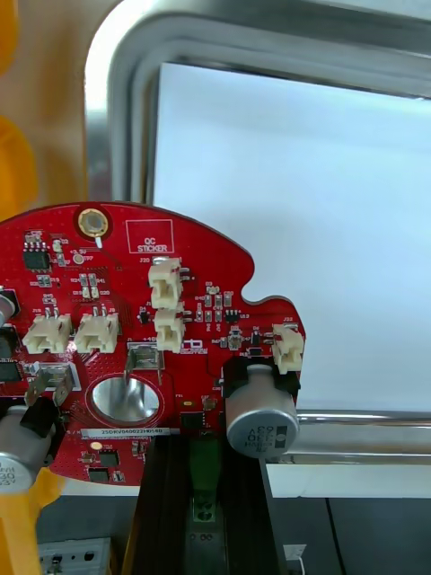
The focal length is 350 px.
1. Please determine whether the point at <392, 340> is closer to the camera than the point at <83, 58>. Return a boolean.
false
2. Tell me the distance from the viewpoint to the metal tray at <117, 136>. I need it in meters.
0.147
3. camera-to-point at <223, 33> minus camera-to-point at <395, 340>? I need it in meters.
-0.107
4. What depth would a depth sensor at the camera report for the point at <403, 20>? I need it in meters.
0.132
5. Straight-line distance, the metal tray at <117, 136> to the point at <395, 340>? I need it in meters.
0.217
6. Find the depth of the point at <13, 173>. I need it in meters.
0.168
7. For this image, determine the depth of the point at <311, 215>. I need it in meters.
0.194
